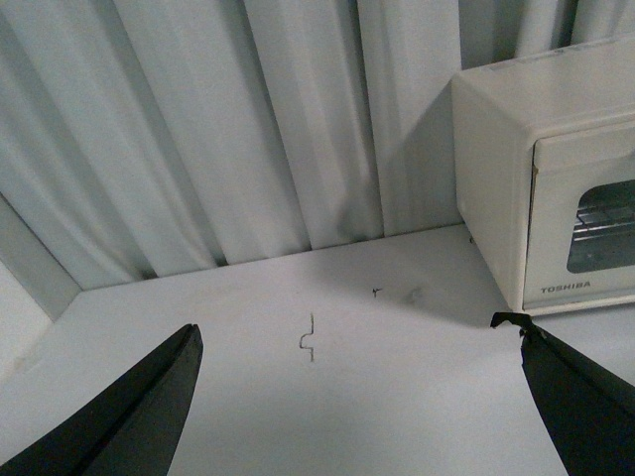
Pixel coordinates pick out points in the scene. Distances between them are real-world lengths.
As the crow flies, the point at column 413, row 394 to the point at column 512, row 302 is 13.0 cm.
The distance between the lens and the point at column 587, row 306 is 37.3 cm.
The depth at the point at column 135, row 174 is 50.9 cm.
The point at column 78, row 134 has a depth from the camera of 47.4 cm.
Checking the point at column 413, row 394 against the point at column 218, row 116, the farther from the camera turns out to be the point at column 218, row 116.
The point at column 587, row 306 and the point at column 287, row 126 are 36.7 cm apart.
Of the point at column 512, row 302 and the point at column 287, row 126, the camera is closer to the point at column 512, row 302.
